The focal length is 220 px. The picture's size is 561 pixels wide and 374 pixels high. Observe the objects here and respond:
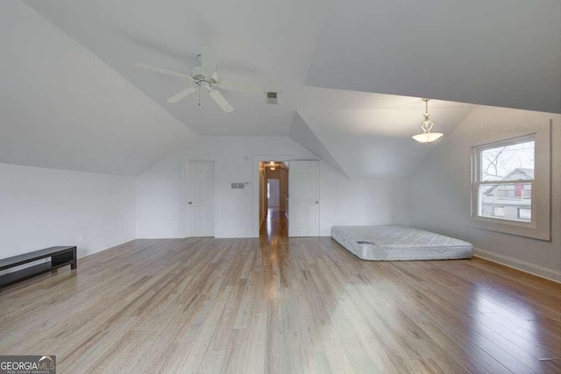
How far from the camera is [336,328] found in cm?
192

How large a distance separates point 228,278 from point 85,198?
3283 mm

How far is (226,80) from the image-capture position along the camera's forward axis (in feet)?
8.92

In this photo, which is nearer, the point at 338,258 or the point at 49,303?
the point at 49,303

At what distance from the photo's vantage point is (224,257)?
405 cm

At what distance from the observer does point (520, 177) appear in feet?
11.1

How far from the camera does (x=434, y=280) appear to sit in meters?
2.93

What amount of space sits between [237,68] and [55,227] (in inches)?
152

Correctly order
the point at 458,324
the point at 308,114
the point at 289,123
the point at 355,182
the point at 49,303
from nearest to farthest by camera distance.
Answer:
the point at 458,324 < the point at 49,303 < the point at 308,114 < the point at 289,123 < the point at 355,182

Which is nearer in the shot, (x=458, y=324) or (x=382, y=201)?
(x=458, y=324)

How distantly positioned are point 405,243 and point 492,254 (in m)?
1.33

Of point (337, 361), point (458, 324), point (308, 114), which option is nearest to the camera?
point (337, 361)

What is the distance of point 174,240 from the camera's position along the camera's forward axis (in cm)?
541

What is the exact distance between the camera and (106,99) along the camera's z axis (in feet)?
9.53

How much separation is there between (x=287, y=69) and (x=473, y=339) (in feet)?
9.76

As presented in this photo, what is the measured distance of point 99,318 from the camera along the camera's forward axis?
2.10m

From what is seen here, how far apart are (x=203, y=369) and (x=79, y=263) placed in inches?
140

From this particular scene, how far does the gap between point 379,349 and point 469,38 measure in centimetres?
221

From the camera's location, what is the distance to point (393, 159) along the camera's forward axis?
5031mm

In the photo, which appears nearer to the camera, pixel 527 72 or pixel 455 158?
pixel 527 72

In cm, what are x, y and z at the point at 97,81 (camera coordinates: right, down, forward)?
(-215, -124, 262)

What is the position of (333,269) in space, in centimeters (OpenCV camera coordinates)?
(80, 125, 337)

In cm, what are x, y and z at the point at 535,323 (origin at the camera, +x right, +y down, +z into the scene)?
(226, 122, 198)
